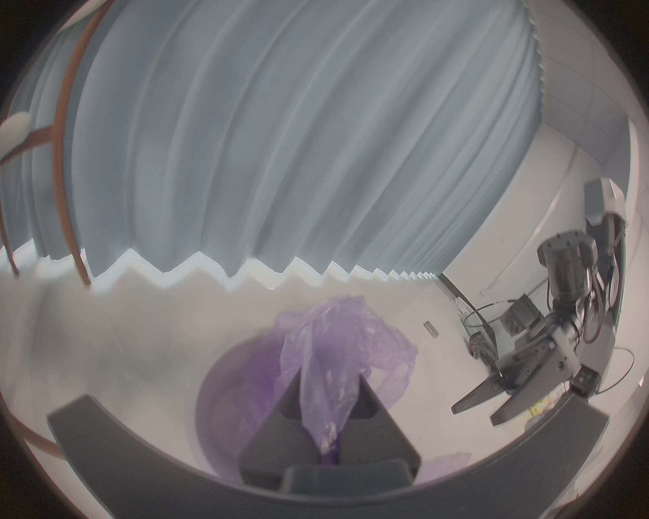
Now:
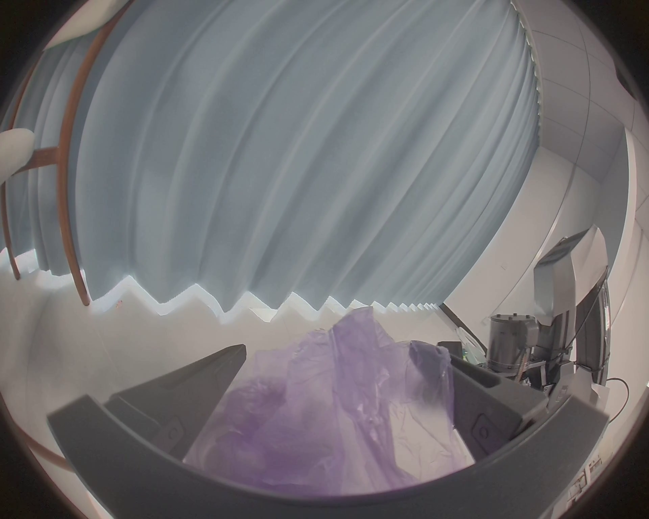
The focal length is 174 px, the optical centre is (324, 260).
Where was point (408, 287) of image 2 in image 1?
[409, 255]
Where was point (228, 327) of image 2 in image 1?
[233, 294]
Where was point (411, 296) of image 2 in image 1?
[411, 264]
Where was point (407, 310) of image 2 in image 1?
[407, 278]
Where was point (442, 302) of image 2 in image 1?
[441, 272]
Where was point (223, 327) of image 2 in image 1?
[228, 295]
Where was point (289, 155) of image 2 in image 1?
[292, 111]
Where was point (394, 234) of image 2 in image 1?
[396, 198]
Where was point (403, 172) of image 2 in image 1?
[405, 134]
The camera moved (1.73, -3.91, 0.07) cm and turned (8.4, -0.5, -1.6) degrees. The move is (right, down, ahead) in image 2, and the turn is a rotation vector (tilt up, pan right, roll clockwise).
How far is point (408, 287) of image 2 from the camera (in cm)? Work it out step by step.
Same point in image 1: (409, 255)
Lens distortion: small
Without the rotation = (409, 255) rotated by (-8.4, 0.5, 1.6) degrees = (411, 283)
Parallax in y = 283 - 287 = -4 px, too small to triangulate
Depth by eye ~ 109.1 cm
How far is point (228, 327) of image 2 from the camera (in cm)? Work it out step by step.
Same point in image 1: (233, 294)
Lens distortion: too large to triangulate
Depth by eye ~ 47.9 cm
